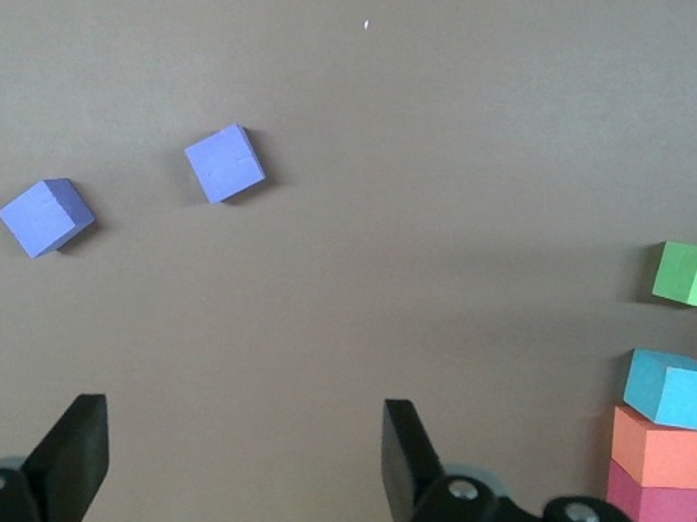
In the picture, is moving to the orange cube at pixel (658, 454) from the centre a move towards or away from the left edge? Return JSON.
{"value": "away from"}
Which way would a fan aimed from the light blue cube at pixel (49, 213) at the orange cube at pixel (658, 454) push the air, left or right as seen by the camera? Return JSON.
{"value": "right"}
